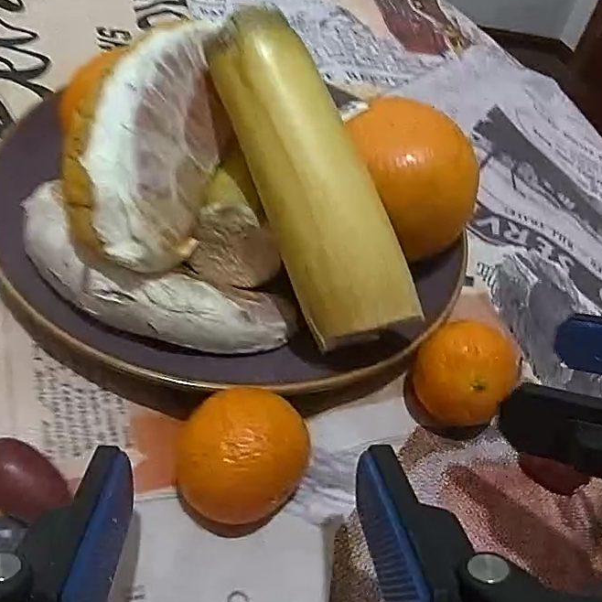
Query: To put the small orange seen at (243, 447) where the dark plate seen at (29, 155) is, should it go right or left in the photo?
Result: left
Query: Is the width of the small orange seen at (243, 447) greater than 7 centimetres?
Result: No
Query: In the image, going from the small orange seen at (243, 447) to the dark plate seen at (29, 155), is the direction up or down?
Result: up
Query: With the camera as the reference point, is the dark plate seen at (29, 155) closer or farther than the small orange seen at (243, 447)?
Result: farther
